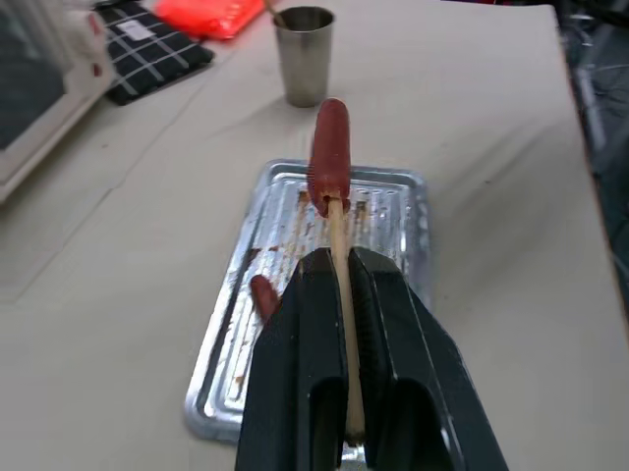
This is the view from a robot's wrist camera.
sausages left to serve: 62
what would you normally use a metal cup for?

it's normally used for holding drinks or small items.

How far from the camera would you say the spot at pixel (296, 173) is?

Approximately 336 mm.

what depth is the small steel cup at (303, 56) at

366 mm or so.

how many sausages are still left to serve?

there are 62 sausages left to serve.

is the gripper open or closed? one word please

closed

Is the gap between the camera and the spot at pixel (428, 264) smaller than 400 mm? (yes/no)

Yes.

What's the depth of the spot at pixel (165, 31) in this frame?

I'd say 505 mm.

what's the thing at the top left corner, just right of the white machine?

it's a black cloth-like item with a white grid pattern.

